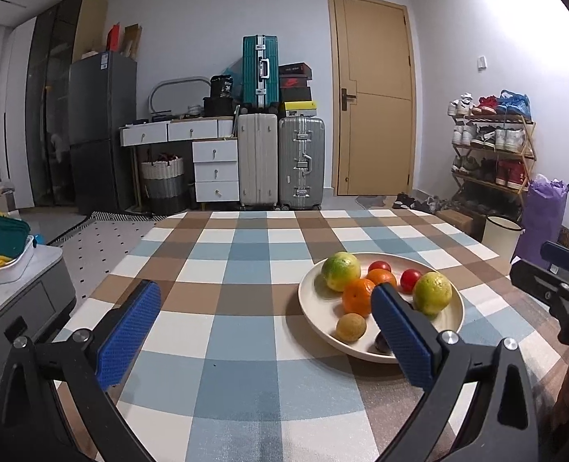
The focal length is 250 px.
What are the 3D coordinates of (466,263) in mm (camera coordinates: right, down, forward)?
(323, 66, 359)

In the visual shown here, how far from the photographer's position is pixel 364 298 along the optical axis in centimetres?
24.5

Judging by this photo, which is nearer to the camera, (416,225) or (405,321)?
(405,321)

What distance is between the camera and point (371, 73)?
2036mm

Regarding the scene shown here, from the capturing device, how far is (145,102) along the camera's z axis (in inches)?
76.32

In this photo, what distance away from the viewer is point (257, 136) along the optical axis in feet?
5.709

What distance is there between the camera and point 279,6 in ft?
5.562

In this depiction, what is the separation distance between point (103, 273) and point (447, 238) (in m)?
1.395

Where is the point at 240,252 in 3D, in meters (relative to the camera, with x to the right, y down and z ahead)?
(-0.071, 0.036, 0.406)

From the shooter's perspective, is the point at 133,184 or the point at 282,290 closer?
the point at 282,290

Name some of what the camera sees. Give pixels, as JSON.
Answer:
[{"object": "tray", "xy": [6, 264]}]

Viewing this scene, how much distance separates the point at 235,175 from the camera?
184.8 cm

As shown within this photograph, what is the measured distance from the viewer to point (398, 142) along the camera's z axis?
2.333 metres

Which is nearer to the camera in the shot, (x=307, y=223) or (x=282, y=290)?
(x=282, y=290)

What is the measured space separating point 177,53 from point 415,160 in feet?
8.786

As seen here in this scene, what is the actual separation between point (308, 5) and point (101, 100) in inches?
83.02

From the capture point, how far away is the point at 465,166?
4.621 ft

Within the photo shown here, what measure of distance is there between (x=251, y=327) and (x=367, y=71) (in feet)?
8.447
